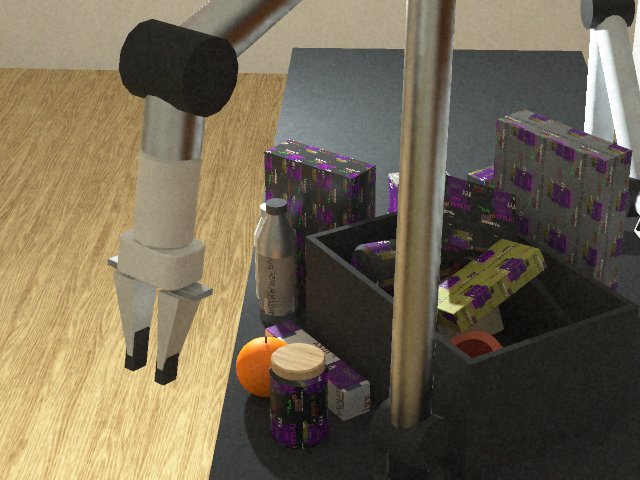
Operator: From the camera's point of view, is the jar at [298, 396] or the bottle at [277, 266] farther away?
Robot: bottle
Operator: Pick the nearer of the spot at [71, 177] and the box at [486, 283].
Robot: box at [486, 283]
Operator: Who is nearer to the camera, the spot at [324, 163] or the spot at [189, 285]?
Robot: spot at [189, 285]
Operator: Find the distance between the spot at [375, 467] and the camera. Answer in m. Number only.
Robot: 1.62
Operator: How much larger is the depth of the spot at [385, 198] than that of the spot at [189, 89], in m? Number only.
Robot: 1.31
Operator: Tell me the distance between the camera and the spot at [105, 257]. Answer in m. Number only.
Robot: 4.11
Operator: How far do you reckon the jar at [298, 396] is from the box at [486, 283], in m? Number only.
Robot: 0.28
